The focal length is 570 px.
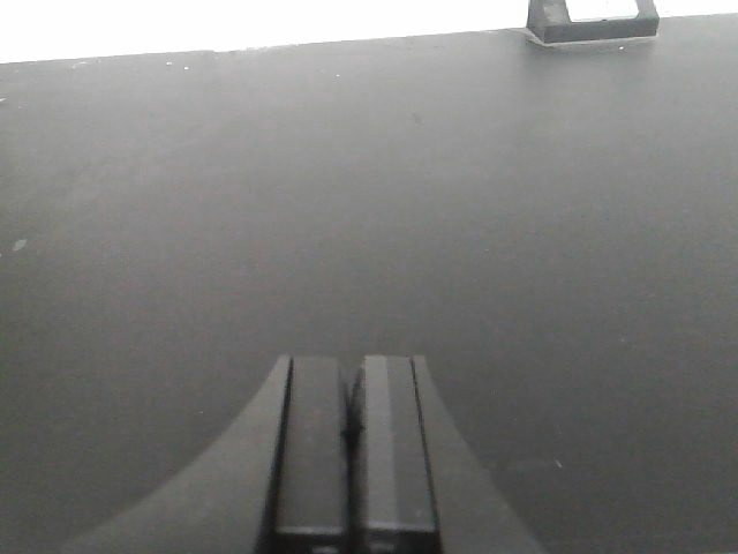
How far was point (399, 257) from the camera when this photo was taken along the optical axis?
0.375 metres

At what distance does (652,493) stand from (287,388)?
0.192 metres

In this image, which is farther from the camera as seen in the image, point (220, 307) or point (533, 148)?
point (533, 148)

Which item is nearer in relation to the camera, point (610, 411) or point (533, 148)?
point (610, 411)

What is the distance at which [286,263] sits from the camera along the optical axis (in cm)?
37.9

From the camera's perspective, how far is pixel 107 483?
24.7 centimetres

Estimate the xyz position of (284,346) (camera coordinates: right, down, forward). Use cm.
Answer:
(-3.9, 5.3, 31.2)

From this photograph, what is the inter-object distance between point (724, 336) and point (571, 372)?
3.45 inches

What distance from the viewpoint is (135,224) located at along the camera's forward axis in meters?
0.434

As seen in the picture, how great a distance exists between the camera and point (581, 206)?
16.19 inches

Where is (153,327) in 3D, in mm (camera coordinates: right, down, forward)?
(-117, 44, 333)

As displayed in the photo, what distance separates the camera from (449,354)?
0.974ft

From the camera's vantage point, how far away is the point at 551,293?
1.095ft

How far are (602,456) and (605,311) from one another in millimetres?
100

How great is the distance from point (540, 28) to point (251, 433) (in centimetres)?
81.1

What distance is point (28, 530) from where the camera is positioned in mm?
230

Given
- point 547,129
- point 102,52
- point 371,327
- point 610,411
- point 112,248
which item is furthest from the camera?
point 102,52

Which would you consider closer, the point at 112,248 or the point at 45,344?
the point at 45,344

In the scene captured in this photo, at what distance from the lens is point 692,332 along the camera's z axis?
300 mm

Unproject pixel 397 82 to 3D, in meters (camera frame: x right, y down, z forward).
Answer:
(0.049, -0.195, 0.663)

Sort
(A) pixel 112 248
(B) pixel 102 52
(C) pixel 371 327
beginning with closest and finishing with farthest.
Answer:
(C) pixel 371 327
(A) pixel 112 248
(B) pixel 102 52

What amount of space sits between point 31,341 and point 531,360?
277 mm

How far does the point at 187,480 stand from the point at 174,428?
0.211 m
